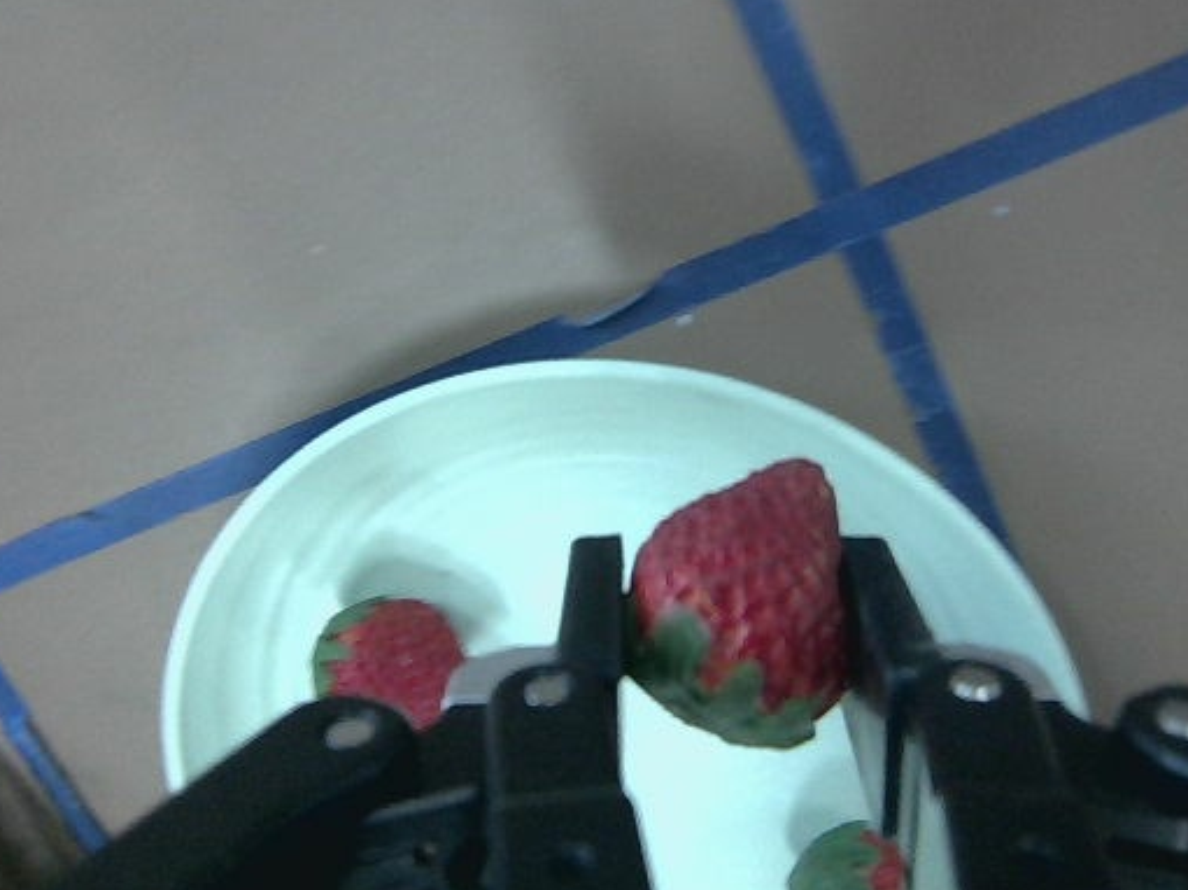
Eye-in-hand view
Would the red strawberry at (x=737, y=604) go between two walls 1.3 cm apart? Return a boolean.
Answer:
False
